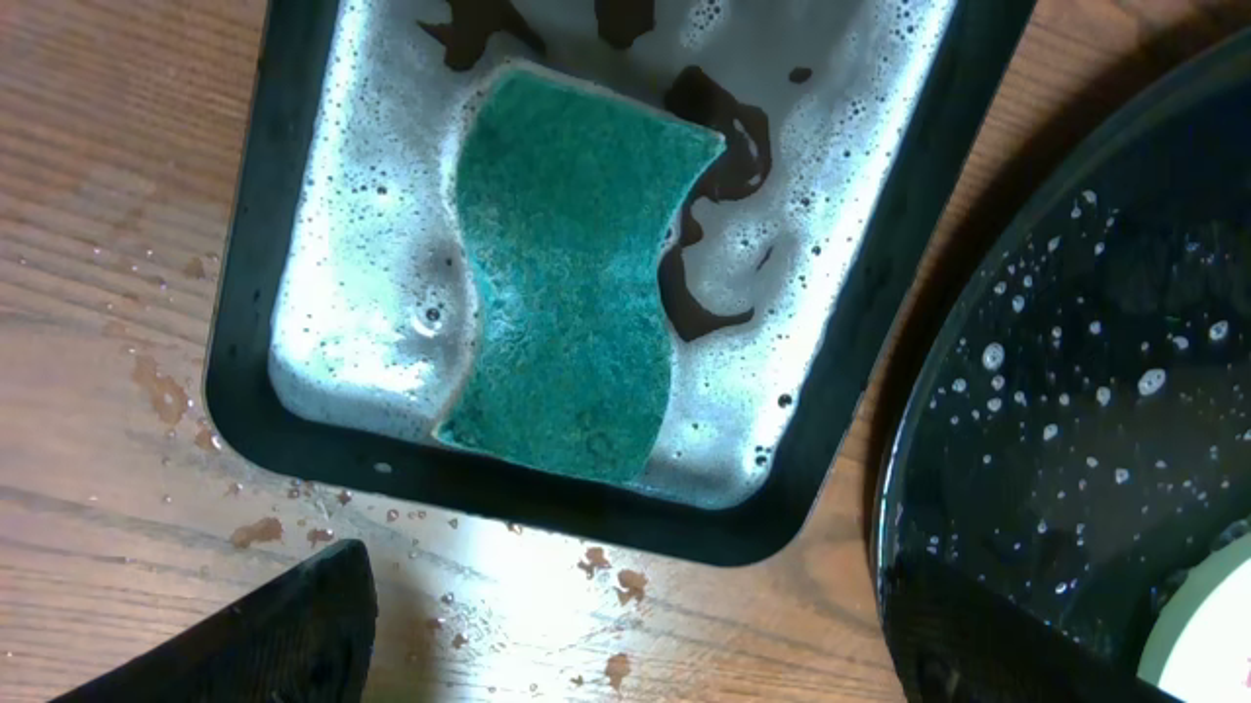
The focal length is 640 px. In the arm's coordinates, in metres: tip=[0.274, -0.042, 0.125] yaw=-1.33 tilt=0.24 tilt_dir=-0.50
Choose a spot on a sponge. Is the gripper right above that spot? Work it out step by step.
Sponge: pixel (567, 274)
Going straight down, the gripper lands at: (573, 369)
Offset right in the image ≈ -0.001 m
Offset up in the image ≈ 0.029 m
Image right, in the arm's axes = (cos(yaw), sin(yaw)) = (cos(-1.33), sin(-1.33)) = (0.238, -0.971)
Image up, in the arm's axes = (-sin(yaw), cos(yaw)) = (0.971, 0.238)
Move = offset right × image right + offset up × image up = -0.001 × (0.238, -0.971) + 0.029 × (0.971, 0.238) = (0.028, 0.008) m
New position = tip + move = (0.274, -0.042) + (0.028, 0.008) = (0.302, -0.034) m
Length of the move = √(0.028² + 0.008²) = 0.029 m
Lined up (within 0.02 m)? 0.029 ≥ 0.02, so no
